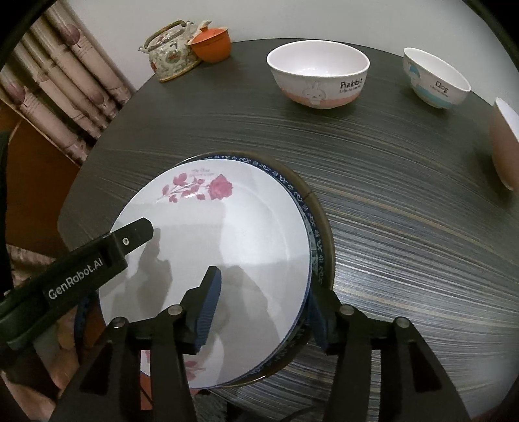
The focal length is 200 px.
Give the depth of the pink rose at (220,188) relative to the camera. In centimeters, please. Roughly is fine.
approximately 14cm

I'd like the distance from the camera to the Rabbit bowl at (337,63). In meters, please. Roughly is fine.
approximately 0.18m

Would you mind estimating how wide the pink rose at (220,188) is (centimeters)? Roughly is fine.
approximately 2cm

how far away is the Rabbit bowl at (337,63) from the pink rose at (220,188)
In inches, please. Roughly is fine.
approximately 9in

